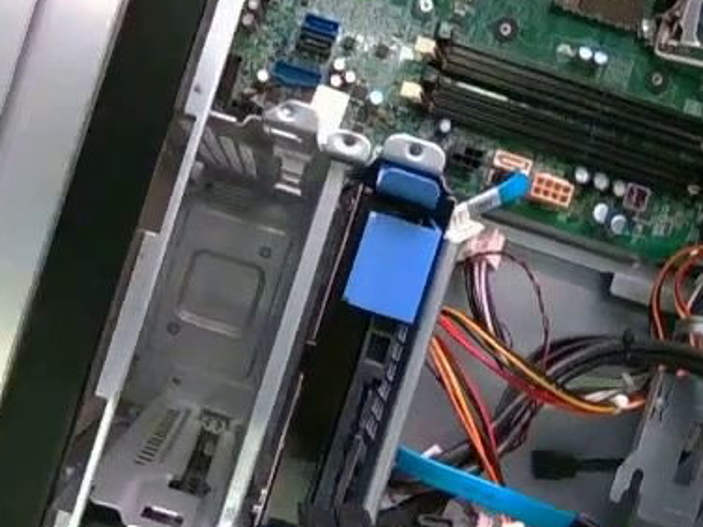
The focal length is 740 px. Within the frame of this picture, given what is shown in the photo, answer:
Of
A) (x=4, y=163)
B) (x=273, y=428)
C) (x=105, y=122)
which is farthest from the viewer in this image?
(x=4, y=163)

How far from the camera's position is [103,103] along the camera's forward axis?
180 millimetres

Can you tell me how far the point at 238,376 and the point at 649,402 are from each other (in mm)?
182

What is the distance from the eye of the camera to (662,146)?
14.04 inches

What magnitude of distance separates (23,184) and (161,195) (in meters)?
0.20

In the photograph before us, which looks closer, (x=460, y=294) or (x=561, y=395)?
(x=561, y=395)

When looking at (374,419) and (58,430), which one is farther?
(374,419)

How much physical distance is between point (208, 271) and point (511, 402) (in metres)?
0.15

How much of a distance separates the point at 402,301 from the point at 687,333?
0.613 feet

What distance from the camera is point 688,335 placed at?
0.34 metres

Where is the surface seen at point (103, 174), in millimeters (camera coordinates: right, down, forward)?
(-62, -22, 181)

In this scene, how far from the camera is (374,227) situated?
204 millimetres

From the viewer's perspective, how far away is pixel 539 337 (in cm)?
36.7

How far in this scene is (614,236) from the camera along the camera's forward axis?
357 mm

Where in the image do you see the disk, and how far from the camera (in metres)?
(359,398), 0.210 metres

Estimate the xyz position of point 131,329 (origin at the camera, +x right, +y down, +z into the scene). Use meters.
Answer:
(-0.057, 0.017, 0.188)

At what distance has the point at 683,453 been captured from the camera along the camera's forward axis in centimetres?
32.0

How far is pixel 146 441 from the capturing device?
26.9 cm
